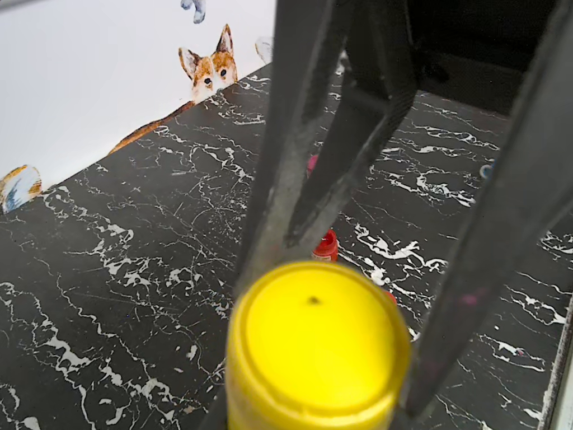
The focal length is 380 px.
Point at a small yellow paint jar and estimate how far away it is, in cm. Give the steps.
Position in the image: (316, 349)
Endpoints: (225, 366), (389, 419)
Apparent span = sqrt((389 - 225)^2 + (419 - 366)^2) = 172 px
True span ≈ 2.8 cm
Distance = focal length * true span / apparent span = 380 * 2.8 / 172 = 6.2 cm
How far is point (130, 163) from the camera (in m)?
0.639
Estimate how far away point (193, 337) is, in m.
0.393
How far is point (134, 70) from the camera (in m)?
0.698
